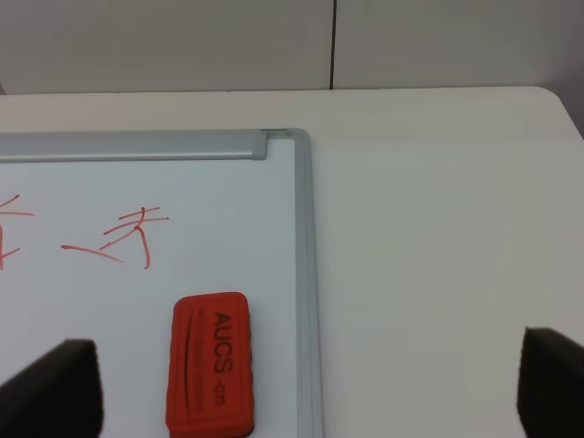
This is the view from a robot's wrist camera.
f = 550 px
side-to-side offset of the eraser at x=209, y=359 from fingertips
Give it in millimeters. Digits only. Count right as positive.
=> -54
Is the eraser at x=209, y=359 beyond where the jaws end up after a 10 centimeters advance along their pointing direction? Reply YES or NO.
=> YES
